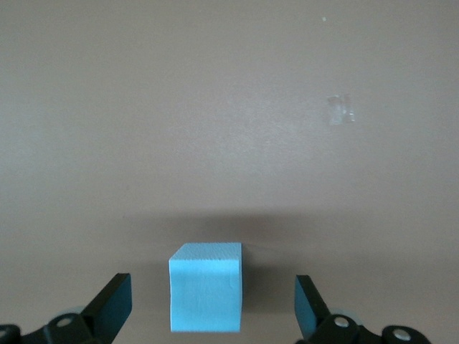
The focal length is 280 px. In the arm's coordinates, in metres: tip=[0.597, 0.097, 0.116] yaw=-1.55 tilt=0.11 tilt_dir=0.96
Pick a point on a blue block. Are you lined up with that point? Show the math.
Blue block: at (204, 269)
Spot straight below the gripper: (223, 256)
Offset right in the picture ≈ -0.013 m
Offset up in the picture ≈ -0.007 m
Picture right, in the arm's axes = (cos(yaw), sin(yaw)) = (cos(-1.55), sin(-1.55)) = (0.021, -1.000)
Picture up, in the arm's axes = (-sin(yaw), cos(yaw)) = (1.000, 0.021)
Move = offset right · picture right + offset up · picture up = -0.013 · (0.021, -1.000) + (-0.007) · (1.000, 0.021) = (-0.007, 0.013) m
New position = tip + move = (0.597, 0.097) + (-0.007, 0.013) = (0.590, 0.110) m
Distance to move = √((-0.007)² + 0.013²) = 0.015 m
Lined up (within 0.02 m)? 0.015 < 0.02, so yes
